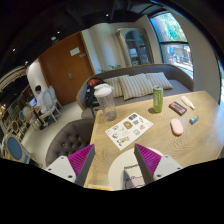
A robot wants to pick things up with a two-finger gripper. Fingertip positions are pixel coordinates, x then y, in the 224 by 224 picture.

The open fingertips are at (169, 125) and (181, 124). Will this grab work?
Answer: Yes

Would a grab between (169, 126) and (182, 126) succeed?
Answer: Yes

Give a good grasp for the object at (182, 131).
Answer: [[169, 130], [184, 128]]

